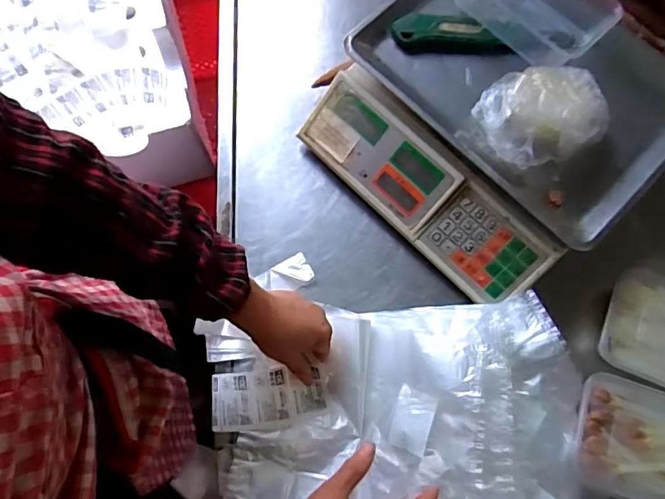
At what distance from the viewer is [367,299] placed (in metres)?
0.58

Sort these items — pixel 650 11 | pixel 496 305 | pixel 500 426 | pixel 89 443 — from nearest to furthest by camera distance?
pixel 89 443, pixel 500 426, pixel 496 305, pixel 650 11

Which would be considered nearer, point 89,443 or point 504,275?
point 89,443

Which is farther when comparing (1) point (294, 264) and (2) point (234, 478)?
(1) point (294, 264)

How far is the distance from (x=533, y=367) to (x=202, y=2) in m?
0.88

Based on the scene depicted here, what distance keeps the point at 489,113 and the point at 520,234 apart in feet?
0.42

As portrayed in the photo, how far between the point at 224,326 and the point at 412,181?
26.0cm

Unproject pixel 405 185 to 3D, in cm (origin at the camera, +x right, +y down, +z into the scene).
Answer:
(8.1, -7.1, 55.8)

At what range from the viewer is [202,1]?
3.186ft

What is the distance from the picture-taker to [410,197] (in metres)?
0.56

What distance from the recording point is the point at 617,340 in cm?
53.7

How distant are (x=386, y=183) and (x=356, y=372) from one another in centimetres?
21.0

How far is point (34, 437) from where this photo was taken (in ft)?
0.91

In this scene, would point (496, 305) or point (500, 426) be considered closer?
point (500, 426)

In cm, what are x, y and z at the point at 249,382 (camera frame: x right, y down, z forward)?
(-8.7, 13.9, 53.1)

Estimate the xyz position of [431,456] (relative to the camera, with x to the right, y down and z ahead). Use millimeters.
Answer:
(93, 194, 475)

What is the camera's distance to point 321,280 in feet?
1.91

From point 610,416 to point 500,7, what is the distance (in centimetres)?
44.1

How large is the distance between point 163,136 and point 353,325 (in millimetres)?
342

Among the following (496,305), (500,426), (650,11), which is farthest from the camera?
(650,11)

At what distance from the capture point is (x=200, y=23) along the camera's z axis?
3.337ft

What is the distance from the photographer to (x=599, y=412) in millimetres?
506

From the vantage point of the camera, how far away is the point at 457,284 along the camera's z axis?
558mm
